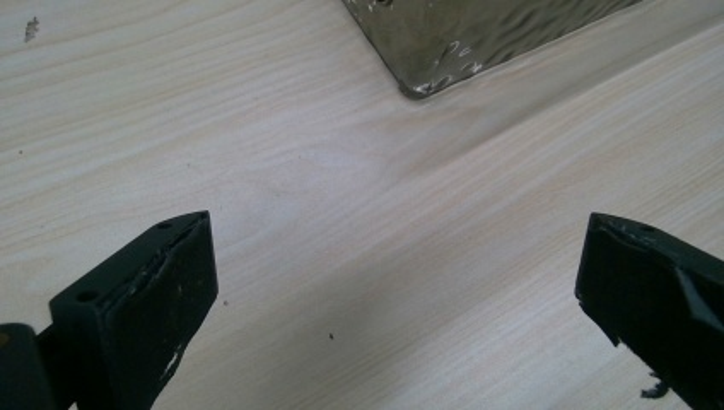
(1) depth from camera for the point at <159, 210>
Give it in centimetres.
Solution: Approximately 16.6 centimetres
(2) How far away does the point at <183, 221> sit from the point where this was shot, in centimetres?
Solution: Approximately 8.3 centimetres
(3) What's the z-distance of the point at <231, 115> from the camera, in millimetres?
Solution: Approximately 185 millimetres
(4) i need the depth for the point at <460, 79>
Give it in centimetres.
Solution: Approximately 19.6 centimetres
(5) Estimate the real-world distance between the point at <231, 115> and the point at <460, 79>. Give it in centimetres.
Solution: Approximately 12.0 centimetres
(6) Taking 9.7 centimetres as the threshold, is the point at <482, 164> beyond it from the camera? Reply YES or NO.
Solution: YES
